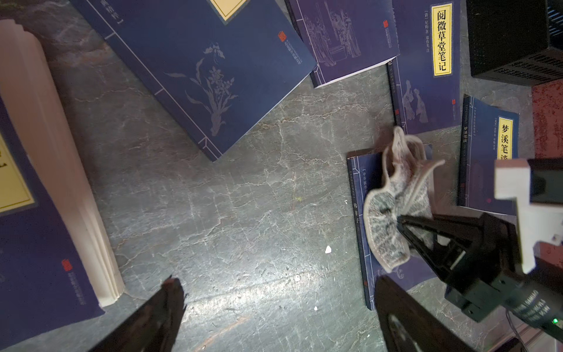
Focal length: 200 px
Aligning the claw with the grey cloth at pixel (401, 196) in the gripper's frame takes 0.147 m right and 0.040 m down.
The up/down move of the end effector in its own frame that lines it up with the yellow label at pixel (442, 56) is 0.103 m up.
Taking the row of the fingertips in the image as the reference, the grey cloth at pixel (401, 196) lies above it.
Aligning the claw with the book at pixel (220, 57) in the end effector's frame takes 0.053 m left and 0.095 m up.
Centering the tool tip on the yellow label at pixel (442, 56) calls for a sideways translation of 0.253 m right.
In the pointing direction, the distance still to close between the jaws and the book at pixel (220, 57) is 0.141 m.
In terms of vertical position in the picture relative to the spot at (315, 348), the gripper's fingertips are further up.
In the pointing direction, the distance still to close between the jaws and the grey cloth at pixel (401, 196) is 0.137 m.
